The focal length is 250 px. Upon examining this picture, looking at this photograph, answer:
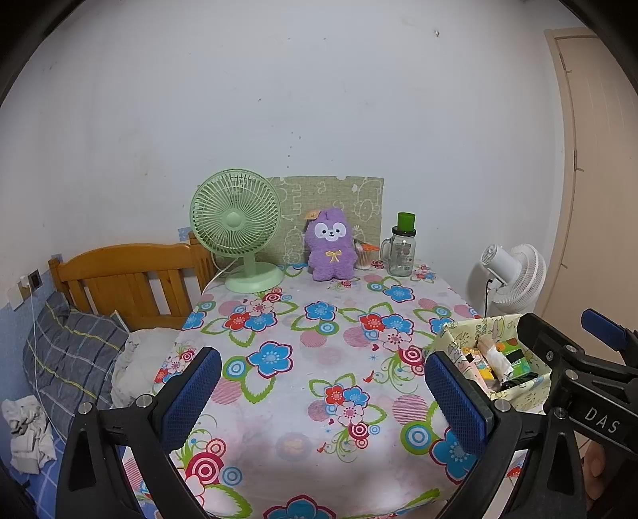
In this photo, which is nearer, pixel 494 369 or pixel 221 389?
pixel 494 369

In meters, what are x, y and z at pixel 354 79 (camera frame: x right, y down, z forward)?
(0.101, -0.612, 0.566)

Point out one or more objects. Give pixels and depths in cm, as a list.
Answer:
- green desk fan (239, 236): 53.1 cm
- green lid (406, 222): 65.4 cm
- flowered table (319, 351): 43.8 cm
- purple plush toy (330, 250): 67.8 cm

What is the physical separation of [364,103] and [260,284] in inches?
24.79

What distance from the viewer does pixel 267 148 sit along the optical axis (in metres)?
0.646

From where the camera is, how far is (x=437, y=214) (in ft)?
2.596

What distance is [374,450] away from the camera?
0.257 meters

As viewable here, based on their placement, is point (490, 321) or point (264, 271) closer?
point (490, 321)

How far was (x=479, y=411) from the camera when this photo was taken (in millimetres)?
61

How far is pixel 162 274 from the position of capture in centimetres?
74.2

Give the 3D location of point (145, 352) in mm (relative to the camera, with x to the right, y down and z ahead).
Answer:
(-459, 191, 500)

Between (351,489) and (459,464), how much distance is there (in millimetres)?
147

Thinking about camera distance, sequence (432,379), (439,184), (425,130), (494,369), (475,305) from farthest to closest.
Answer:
(475,305) → (439,184) → (425,130) → (494,369) → (432,379)

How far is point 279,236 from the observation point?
0.773 meters

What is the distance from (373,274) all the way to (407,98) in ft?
1.963

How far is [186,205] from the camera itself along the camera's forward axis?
680 millimetres

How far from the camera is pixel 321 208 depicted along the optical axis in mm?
748

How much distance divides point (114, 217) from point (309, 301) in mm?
787
